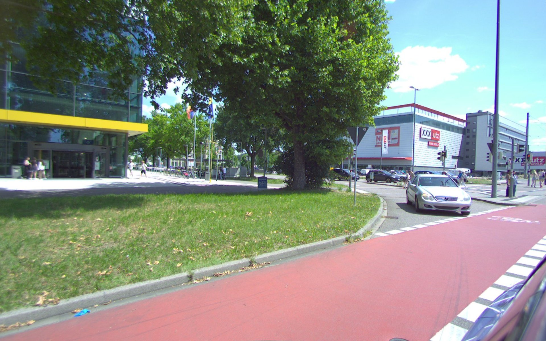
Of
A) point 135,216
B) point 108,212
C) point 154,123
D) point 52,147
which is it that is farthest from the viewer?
point 154,123

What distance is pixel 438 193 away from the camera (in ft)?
33.0

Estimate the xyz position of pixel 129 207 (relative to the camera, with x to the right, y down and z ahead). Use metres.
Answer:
(-3.94, 1.10, 7.94)

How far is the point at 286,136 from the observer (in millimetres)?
19052

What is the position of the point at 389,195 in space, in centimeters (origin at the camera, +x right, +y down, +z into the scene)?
(731, 169, 1723)

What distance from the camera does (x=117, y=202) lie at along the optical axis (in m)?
8.86

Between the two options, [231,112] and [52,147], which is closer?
[231,112]

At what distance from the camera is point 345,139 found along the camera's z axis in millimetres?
15674

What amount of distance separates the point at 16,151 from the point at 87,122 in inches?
230

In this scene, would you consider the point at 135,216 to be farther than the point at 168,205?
No

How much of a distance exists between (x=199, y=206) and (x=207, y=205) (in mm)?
306

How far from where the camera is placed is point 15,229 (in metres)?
5.21

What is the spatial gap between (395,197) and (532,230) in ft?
31.0

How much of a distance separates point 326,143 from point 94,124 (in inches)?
807

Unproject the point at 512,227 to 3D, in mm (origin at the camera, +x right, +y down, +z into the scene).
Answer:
(6440, 1549, 7487)

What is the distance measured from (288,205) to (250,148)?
105 feet

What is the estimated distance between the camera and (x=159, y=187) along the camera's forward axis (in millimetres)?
20976

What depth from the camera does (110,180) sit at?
2418 cm

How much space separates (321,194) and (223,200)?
5298mm

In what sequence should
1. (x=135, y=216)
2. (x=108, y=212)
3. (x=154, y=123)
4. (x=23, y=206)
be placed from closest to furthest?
(x=135, y=216), (x=108, y=212), (x=23, y=206), (x=154, y=123)

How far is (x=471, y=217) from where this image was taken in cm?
916

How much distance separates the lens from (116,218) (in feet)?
20.4

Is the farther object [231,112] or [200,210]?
[231,112]
